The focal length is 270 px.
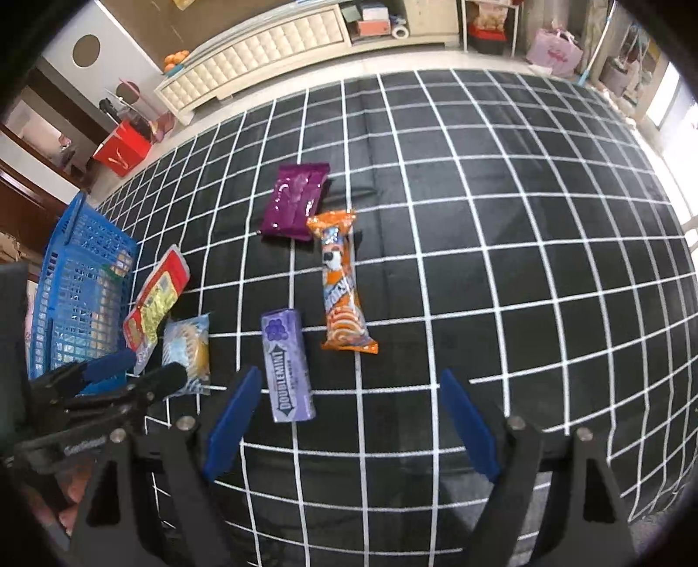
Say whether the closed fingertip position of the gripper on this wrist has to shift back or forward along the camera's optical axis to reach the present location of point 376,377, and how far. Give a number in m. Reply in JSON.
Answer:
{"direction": "forward", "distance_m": 0.048}

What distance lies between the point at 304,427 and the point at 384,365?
0.076m

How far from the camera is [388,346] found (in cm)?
18.1

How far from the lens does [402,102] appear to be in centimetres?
24.4

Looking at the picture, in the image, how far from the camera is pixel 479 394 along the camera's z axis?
0.082 meters

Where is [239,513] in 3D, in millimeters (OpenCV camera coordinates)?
(-101, 199, 167)

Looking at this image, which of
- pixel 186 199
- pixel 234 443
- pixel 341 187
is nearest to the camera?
pixel 234 443

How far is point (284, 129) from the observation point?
277mm

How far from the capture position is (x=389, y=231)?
20.4 cm

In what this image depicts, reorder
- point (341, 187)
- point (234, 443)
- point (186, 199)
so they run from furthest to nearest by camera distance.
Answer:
point (186, 199), point (341, 187), point (234, 443)

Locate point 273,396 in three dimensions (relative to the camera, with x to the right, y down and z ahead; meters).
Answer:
(-0.053, 0.070, 0.171)

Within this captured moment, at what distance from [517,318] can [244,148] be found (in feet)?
1.147

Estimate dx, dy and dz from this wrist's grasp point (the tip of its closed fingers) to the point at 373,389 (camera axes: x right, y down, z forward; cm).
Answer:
(1.5, 2.8, 4.6)

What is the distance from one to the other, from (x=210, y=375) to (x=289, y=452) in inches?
3.89

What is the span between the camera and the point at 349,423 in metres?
0.173

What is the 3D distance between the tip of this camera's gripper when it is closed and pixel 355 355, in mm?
56

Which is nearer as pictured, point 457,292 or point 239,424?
point 239,424

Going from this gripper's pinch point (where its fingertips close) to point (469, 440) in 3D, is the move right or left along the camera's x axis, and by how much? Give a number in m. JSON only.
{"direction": "right", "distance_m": 0.039}

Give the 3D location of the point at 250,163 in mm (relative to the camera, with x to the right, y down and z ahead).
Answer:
(-117, -156, 272)

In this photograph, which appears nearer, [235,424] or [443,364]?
[235,424]

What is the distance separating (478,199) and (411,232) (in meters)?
0.067

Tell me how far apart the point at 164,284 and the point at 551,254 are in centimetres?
37.8

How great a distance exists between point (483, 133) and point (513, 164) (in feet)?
0.158

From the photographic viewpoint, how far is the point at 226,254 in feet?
0.790

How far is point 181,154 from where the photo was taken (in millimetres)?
338

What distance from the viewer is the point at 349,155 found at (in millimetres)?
237

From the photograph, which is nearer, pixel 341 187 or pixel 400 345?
pixel 400 345
